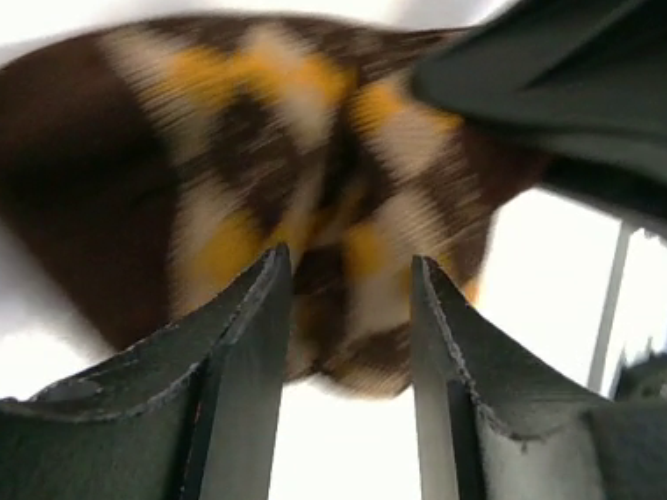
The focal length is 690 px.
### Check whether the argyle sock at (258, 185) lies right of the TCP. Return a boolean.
False

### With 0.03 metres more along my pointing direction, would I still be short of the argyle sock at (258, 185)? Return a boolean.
False

